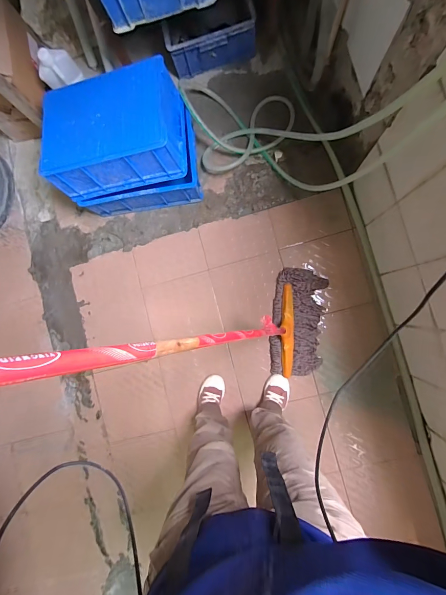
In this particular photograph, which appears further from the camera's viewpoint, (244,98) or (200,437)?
(244,98)

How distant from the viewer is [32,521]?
127.4 centimetres

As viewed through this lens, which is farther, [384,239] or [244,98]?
[244,98]

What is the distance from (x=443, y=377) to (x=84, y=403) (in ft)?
4.364

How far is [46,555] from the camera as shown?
4.096ft

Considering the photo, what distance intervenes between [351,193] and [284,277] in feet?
1.328

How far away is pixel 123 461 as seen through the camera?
4.142ft

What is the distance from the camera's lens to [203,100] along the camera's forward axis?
1284 millimetres

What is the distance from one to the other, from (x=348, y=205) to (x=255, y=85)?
0.630 metres

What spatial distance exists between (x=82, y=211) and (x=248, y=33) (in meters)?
0.945

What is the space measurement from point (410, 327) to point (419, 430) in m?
0.426

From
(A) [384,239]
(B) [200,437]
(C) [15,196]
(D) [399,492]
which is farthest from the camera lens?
(C) [15,196]

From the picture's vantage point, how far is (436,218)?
77.7 cm

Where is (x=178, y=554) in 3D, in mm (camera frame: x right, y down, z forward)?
(-59, 341, 403)

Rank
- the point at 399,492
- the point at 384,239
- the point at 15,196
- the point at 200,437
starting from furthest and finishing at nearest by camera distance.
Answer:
the point at 15,196 > the point at 399,492 > the point at 384,239 > the point at 200,437

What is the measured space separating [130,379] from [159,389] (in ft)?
0.425

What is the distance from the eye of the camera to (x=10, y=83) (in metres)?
1.031

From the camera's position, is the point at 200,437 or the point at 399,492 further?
the point at 399,492

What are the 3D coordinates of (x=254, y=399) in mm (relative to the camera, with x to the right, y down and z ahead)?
(128, 415, 1239)

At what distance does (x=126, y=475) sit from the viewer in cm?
125.7

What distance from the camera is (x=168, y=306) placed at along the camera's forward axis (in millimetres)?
1283

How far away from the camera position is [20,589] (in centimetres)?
122.8

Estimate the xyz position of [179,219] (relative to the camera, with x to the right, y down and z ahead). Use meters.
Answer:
(-0.184, -0.329, 1.288)
